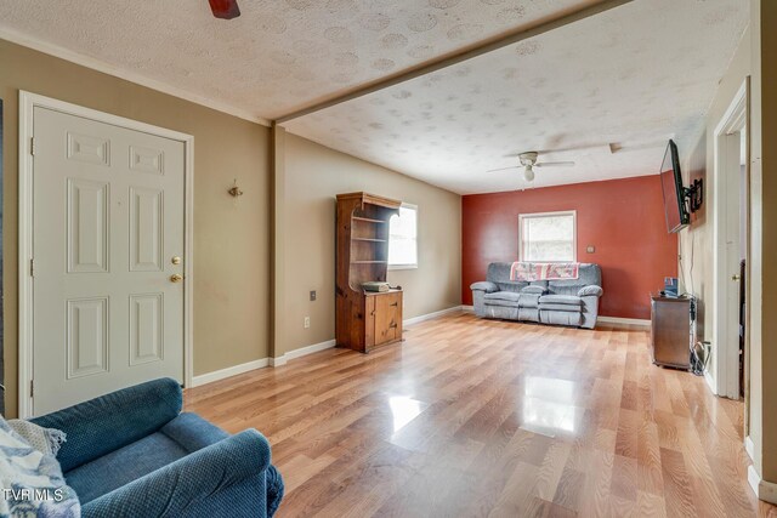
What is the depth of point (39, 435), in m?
1.114
